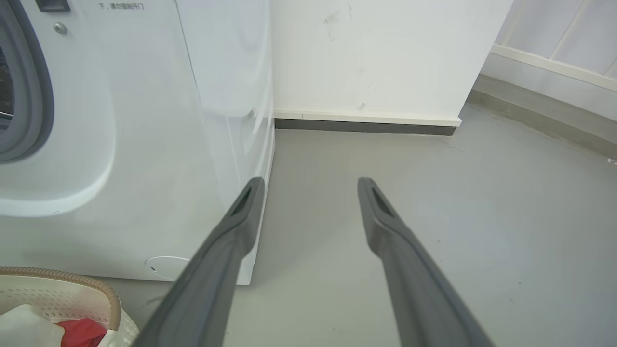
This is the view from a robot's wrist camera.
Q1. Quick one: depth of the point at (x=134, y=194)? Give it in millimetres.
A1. 271

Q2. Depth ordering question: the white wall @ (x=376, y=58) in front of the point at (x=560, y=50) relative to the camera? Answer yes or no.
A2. Yes.

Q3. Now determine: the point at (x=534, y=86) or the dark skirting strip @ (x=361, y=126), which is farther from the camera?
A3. point at (x=534, y=86)

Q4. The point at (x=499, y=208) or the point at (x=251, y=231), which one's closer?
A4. point at (x=251, y=231)

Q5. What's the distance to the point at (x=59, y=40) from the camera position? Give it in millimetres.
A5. 178

